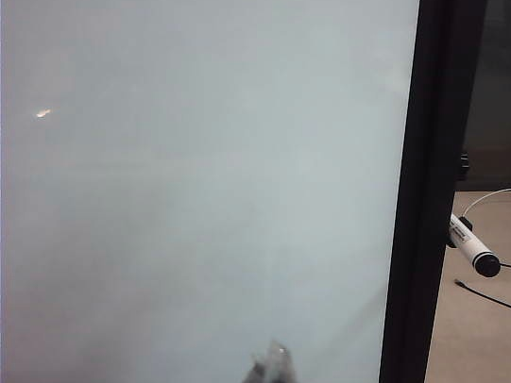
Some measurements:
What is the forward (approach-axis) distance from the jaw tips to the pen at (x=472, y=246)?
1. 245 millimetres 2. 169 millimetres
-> 2
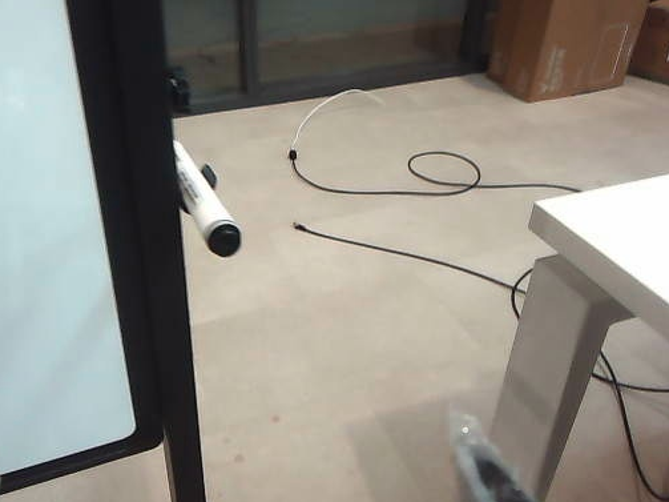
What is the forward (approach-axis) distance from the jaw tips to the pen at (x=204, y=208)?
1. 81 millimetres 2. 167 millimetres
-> 2
